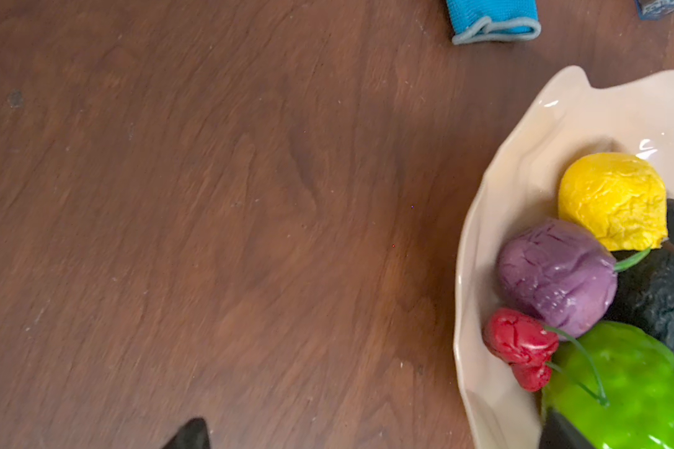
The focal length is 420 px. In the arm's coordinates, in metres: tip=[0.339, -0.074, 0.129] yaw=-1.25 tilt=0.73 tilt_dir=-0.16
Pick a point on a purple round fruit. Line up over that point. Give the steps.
Purple round fruit: at (555, 277)
Going straight down, the gripper lands at: (279, 346)
Offset right in the picture ~ 0.123 m
Offset up in the picture ~ 0.030 m
Picture right, in the arm's axes = (cos(yaw), sin(yaw)) = (cos(-1.25), sin(-1.25)) = (0.315, -0.949)
Picture up, in the arm's axes = (-sin(yaw), cos(yaw)) = (0.949, 0.315)
Move = offset right * picture right + offset up * picture up = 0.123 * (0.315, -0.949) + 0.030 * (0.949, 0.315) = (0.067, -0.107) m
Target = tip + move = (0.339, -0.074) + (0.067, -0.107) = (0.406, -0.181) m
Length of the move = sqrt(0.067**2 + (-0.107)**2) = 0.126 m
Lined up to begin with (within 0.02 m)? 0.126 >= 0.02, so no
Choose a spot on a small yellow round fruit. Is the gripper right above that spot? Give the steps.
Small yellow round fruit: at (611, 200)
Going straight down, the gripper lands at: (279, 346)
Offset right in the picture ~ 0.164 m
Offset up in the picture ~ 0.068 m
Picture right, in the arm's axes = (cos(yaw), sin(yaw)) = (cos(-1.25), sin(-1.25)) = (0.315, -0.949)
Picture up, in the arm's axes = (-sin(yaw), cos(yaw)) = (0.949, 0.315)
Move = offset right * picture right + offset up * picture up = 0.164 * (0.315, -0.949) + 0.068 * (0.949, 0.315) = (0.116, -0.134) m
Target = tip + move = (0.339, -0.074) + (0.116, -0.134) = (0.455, -0.208) m
Length of the move = sqrt(0.116**2 + (-0.134)**2) = 0.177 m
Lined up (within 0.02 m)? 0.177 >= 0.02, so no
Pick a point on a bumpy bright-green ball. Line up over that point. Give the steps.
Bumpy bright-green ball: at (630, 409)
Going straight down, the gripper lands at: (279, 346)
Offset right in the picture ~ 0.148 m
Offset up in the picture ~ -0.026 m
Picture right, in the arm's axes = (cos(yaw), sin(yaw)) = (cos(-1.25), sin(-1.25)) = (0.315, -0.949)
Picture up, in the arm's axes = (-sin(yaw), cos(yaw)) = (0.949, 0.315)
Move = offset right * picture right + offset up * picture up = 0.148 * (0.315, -0.949) + (-0.026) * (0.949, 0.315) = (0.022, -0.149) m
Target = tip + move = (0.339, -0.074) + (0.022, -0.149) = (0.361, -0.223) m
Length of the move = sqrt(0.022**2 + (-0.149)**2) = 0.151 m
Lined up to begin with (within 0.02 m)? 0.151 >= 0.02, so no
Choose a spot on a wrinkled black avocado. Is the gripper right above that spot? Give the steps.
Wrinkled black avocado: at (671, 301)
Going straight down, the gripper lands at: (279, 346)
Offset right in the picture ~ 0.207 m
Offset up in the picture ~ 0.017 m
Picture right, in the arm's axes = (cos(yaw), sin(yaw)) = (cos(-1.25), sin(-1.25)) = (0.315, -0.949)
Picture up, in the arm's axes = (-sin(yaw), cos(yaw)) = (0.949, 0.315)
Move = offset right * picture right + offset up * picture up = 0.207 * (0.315, -0.949) + 0.017 * (0.949, 0.315) = (0.081, -0.191) m
Target = tip + move = (0.339, -0.074) + (0.081, -0.191) = (0.420, -0.265) m
Length of the move = sqrt(0.081**2 + (-0.191)**2) = 0.207 m
Lined up (within 0.02 m)? 0.207 >= 0.02, so no
